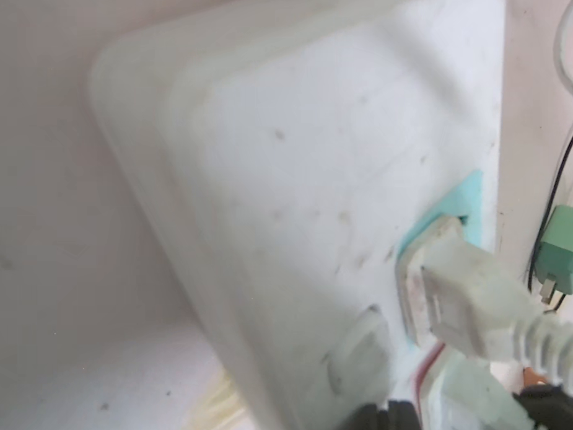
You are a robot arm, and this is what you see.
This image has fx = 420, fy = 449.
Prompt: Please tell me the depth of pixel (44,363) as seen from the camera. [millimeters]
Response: Somewhere near 78 millimeters.

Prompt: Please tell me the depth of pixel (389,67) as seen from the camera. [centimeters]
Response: Maybe 6.4 centimeters.

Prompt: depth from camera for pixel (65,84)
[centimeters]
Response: Depth: 6.5 centimeters.

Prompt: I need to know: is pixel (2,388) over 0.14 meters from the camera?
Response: Nope

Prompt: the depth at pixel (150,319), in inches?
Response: 3.4 inches, roughly.

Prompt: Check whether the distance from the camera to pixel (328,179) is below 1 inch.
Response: Nope

